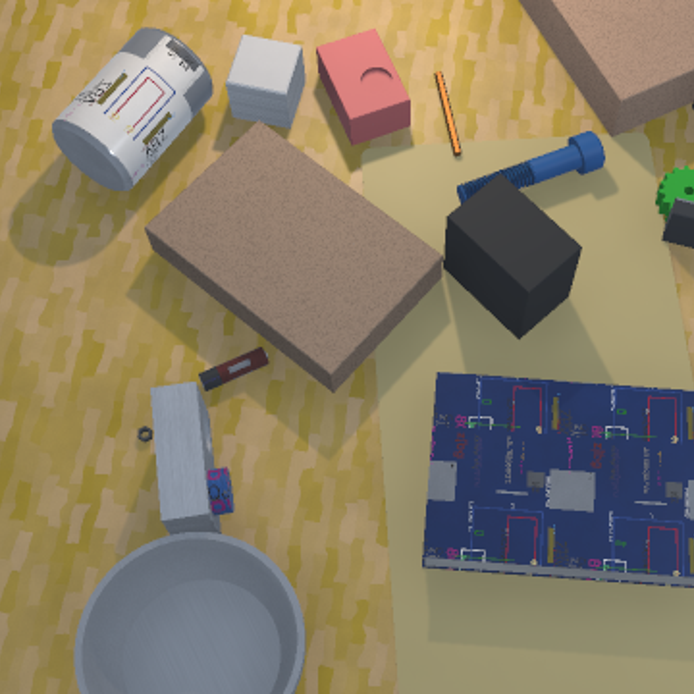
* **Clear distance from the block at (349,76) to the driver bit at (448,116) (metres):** 0.028
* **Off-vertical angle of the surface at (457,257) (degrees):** 0
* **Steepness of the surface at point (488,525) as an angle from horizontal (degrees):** 0
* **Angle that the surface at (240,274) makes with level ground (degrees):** 0
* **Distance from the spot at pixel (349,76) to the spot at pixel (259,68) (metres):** 0.071
